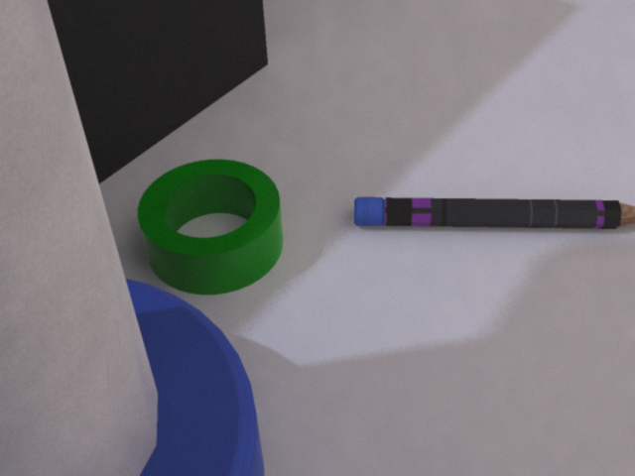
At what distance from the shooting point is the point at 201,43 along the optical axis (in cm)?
33.6

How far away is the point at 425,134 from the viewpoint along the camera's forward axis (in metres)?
0.338

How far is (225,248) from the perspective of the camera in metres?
0.269

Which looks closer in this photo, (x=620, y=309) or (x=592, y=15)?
(x=620, y=309)

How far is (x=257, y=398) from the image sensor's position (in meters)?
0.250

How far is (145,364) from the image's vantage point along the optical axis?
0.641 ft

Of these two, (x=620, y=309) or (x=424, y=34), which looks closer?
(x=620, y=309)

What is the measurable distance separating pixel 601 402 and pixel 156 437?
5.12 inches

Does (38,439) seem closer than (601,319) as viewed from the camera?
Yes

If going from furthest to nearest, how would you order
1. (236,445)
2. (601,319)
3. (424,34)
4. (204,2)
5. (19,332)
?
(424,34)
(204,2)
(601,319)
(236,445)
(19,332)

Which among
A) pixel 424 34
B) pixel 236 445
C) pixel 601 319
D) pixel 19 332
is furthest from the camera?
pixel 424 34

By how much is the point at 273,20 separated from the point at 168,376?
0.238 meters

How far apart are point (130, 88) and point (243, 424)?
15.8 centimetres

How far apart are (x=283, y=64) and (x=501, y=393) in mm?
192

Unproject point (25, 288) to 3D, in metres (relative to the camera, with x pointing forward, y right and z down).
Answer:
(0.136, -0.048, 0.008)

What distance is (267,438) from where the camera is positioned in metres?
0.240

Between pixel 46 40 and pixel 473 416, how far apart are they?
0.542 ft

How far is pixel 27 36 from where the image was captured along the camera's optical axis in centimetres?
12.1

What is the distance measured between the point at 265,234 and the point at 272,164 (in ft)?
0.197

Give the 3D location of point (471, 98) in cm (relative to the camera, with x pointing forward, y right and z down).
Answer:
(35.5, 6.5, -5.9)

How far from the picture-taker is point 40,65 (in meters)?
0.125

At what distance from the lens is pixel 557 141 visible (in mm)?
333

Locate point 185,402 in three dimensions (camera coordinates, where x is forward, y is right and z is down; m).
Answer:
(0.208, -0.033, 0.041)
